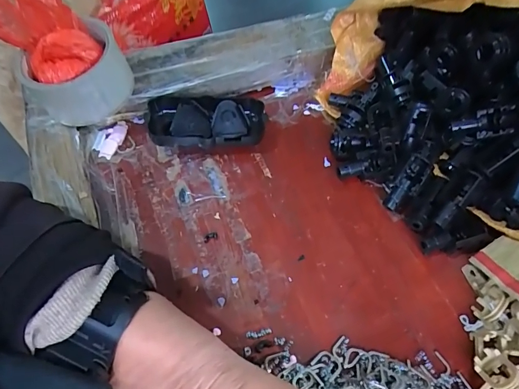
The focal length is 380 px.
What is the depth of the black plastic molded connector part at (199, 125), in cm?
37.2
